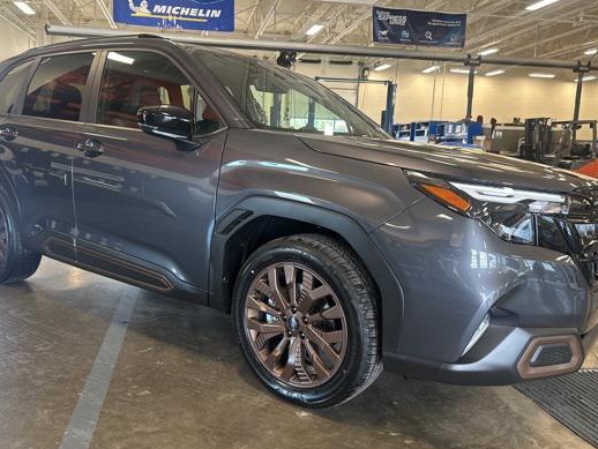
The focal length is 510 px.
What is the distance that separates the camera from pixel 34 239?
332cm

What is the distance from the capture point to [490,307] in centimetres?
185

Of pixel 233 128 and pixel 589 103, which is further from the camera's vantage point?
pixel 589 103

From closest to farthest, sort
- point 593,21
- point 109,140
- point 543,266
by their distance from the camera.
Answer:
point 543,266
point 109,140
point 593,21

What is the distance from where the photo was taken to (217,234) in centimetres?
242

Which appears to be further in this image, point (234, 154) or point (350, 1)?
point (350, 1)

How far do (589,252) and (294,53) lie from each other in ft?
40.9

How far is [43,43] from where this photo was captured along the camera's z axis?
871 inches

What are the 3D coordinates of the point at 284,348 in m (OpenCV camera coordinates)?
(-0.07, 0.56, 2.33)

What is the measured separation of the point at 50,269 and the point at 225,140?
2.82m

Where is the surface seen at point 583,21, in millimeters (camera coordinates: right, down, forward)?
(9984, -7137, 18615)

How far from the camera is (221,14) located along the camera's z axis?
12351 millimetres

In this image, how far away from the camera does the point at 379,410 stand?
7.72ft

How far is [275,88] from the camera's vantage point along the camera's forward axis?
118 inches

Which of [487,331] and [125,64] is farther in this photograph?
[125,64]

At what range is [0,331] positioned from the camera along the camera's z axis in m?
2.97

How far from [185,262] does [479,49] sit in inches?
987

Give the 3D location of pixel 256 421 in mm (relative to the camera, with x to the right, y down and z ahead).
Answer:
(-181, 843, 2167)

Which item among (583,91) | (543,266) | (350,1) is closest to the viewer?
(543,266)

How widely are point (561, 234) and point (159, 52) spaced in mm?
2164

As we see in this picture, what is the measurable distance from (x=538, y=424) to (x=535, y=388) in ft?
1.30

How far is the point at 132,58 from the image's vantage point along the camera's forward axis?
293cm

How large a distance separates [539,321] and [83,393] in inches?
77.3
